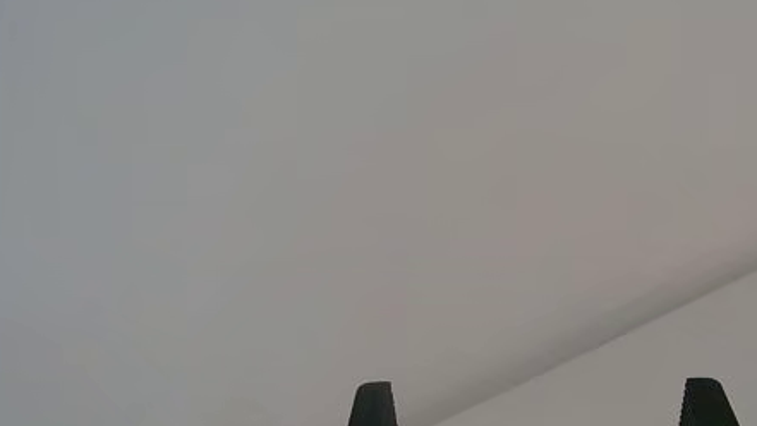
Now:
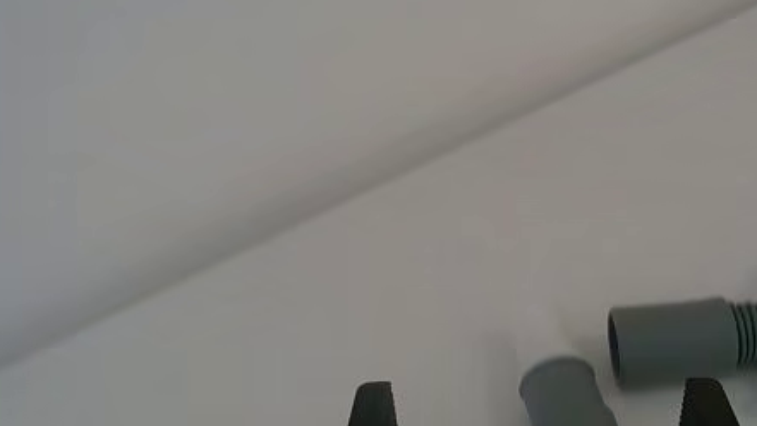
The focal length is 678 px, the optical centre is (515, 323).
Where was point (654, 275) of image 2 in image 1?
out of view
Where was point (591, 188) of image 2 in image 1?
out of view
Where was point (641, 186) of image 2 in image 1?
out of view
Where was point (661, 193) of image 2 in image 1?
out of view
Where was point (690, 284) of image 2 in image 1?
out of view
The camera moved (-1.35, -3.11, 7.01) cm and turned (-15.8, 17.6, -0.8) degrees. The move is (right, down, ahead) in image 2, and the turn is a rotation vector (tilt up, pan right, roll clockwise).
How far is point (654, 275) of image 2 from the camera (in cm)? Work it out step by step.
Match in image 1: out of view, so can't triangulate
Estimated depth ≈ 29.1 cm
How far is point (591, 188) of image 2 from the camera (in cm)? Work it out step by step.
Match in image 1: out of view, so can't triangulate
Estimated depth ≈ 32.9 cm
